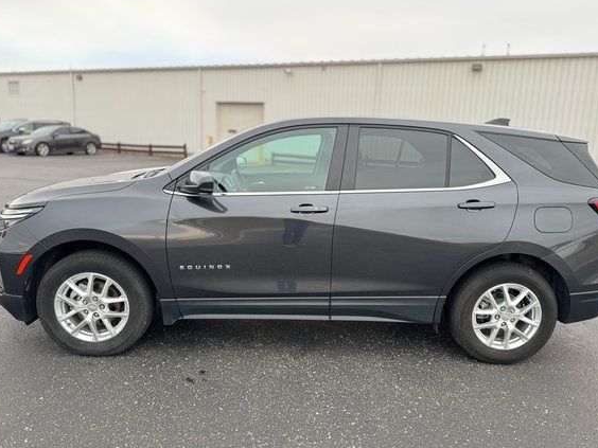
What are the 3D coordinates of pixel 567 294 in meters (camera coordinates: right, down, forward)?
(1.88, 0.50, 3.18)

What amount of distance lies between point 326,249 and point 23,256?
6.65 ft

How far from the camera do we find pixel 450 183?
3148 millimetres

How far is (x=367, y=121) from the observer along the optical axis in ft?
10.8

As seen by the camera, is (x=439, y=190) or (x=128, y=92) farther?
(x=128, y=92)

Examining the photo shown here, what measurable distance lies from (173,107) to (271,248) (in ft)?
70.3

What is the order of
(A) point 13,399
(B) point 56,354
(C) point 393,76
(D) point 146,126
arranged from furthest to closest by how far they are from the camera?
(D) point 146,126
(C) point 393,76
(B) point 56,354
(A) point 13,399

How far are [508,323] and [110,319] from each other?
9.14ft

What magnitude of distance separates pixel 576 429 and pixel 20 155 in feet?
77.5

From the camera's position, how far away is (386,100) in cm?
1807

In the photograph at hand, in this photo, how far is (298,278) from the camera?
124 inches

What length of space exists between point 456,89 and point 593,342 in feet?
48.8

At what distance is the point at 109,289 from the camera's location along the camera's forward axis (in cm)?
323

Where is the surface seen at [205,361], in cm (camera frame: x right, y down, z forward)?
(-65, 96, 322)

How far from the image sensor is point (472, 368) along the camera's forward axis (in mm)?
3206

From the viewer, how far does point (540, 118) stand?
15.8m

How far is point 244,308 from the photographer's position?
320cm

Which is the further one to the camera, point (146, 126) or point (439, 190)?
point (146, 126)

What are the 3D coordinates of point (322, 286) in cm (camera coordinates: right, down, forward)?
(16, 43, 316)

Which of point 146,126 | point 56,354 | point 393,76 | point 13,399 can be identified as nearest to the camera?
point 13,399

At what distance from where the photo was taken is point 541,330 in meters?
3.18

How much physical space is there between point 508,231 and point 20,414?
317cm

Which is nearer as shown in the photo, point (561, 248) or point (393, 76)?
point (561, 248)
